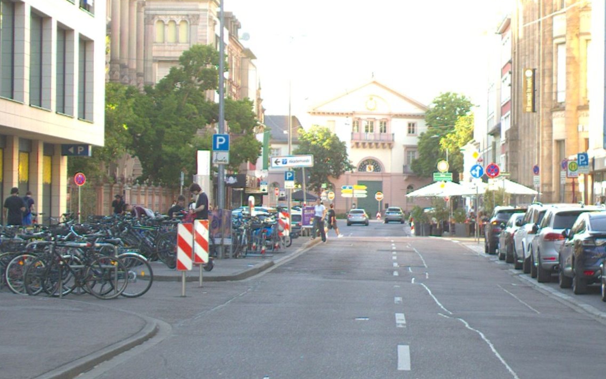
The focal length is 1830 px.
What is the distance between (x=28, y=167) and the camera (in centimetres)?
6711

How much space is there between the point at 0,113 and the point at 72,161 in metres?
19.6

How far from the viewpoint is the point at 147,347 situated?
20022mm

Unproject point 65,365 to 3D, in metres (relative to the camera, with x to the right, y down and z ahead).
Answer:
(-2.25, 1.66, 17.47)

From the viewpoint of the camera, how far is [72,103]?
6744 centimetres

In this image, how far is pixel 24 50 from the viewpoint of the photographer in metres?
62.2

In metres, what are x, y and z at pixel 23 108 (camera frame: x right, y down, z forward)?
(-8.99, -2.60, 59.36)

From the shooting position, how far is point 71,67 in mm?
67272

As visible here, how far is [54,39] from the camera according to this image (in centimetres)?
6709

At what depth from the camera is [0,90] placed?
56871mm

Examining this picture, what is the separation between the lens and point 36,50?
62186 millimetres

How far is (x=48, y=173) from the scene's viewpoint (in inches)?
2823

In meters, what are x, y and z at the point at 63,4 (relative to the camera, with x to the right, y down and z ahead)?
(-8.54, -6.56, 65.81)
